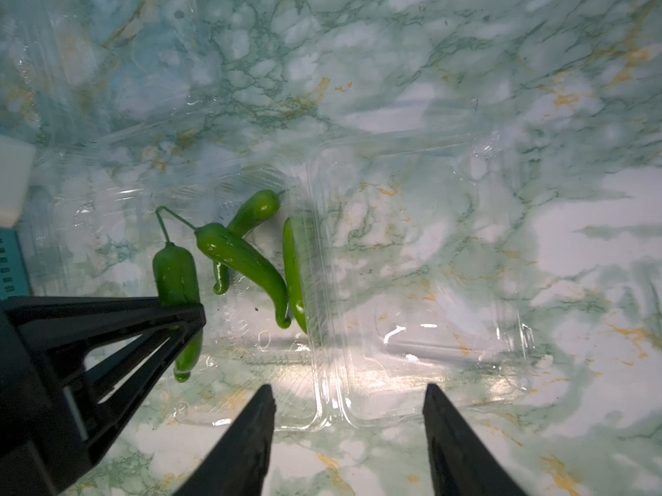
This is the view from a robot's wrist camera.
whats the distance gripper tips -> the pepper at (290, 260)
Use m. 0.13m
